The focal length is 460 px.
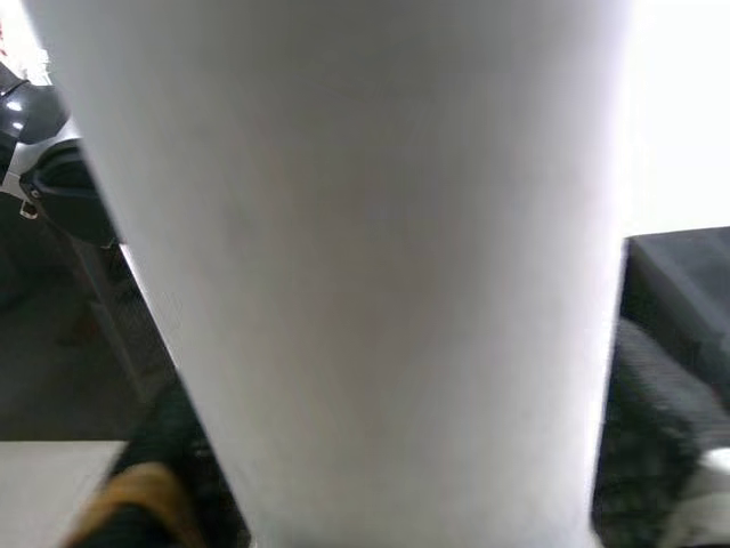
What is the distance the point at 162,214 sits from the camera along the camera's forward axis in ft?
0.16

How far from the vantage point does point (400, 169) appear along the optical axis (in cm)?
4.2

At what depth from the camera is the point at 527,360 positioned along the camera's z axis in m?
0.05

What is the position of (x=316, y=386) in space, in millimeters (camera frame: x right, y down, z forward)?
(-5, 13, 52)

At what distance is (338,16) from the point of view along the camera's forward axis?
3.7 cm

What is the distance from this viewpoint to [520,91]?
3.9cm

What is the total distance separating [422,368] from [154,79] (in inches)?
1.51

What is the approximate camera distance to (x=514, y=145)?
0.04 metres

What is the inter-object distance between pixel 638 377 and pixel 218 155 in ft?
0.19

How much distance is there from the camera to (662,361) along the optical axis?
63 mm

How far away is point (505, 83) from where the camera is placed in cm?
3.9

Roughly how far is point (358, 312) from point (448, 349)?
1.0cm

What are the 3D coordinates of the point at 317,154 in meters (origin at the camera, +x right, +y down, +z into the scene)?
(-0.004, -0.010, 0.042)

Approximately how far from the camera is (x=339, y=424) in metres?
0.05

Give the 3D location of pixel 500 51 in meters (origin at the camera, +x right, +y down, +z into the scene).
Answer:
(0.011, -0.018, 0.038)

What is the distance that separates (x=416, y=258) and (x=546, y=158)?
0.049 ft

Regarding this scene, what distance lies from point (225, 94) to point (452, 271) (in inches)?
1.04
